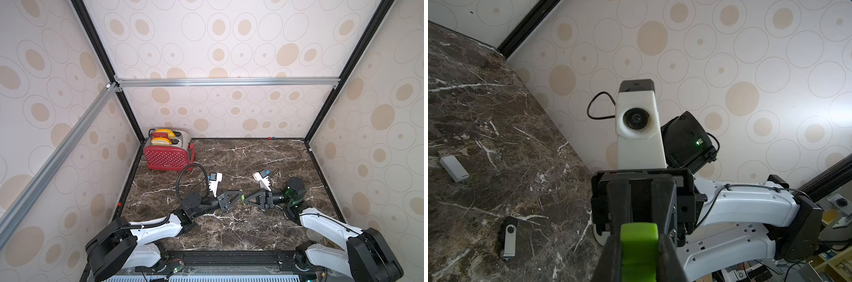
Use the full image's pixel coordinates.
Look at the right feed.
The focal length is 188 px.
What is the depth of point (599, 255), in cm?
44.2
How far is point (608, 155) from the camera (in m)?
0.706
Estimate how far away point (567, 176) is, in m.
0.524
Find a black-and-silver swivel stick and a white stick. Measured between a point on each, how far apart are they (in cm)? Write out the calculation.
Black-and-silver swivel stick: pixel (509, 241), depth ≈ 28.8 cm
White stick: pixel (454, 169), depth ≈ 29.0 cm
Offset across the image ≈ 13.4 cm
Depth offset = 29.0 - 28.8 = 0.2 cm
Total distance = √(offset across the image² + depth offset²) = √(13.4² + 0.2²) = 13.4 cm
